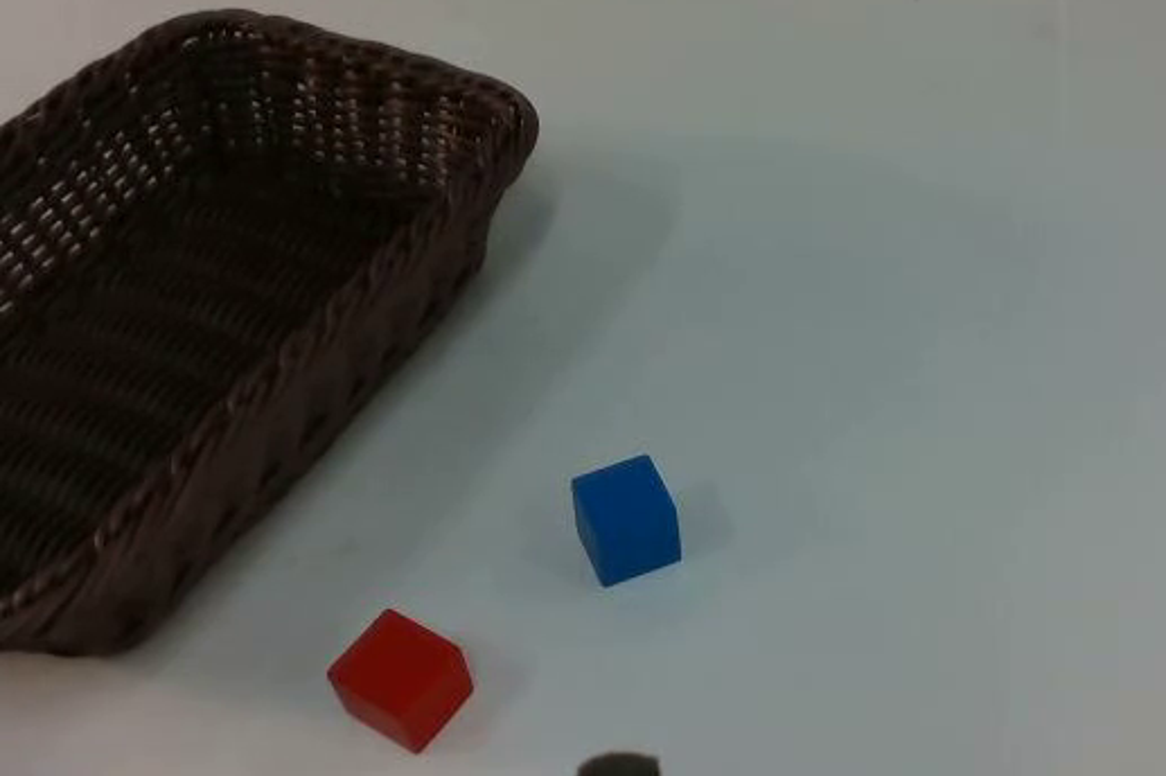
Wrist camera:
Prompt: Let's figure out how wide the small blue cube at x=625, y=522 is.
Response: 3.4cm.

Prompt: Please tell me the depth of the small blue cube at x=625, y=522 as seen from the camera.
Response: 45.5cm.

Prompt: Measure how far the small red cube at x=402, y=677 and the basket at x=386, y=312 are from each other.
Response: 13.5cm.

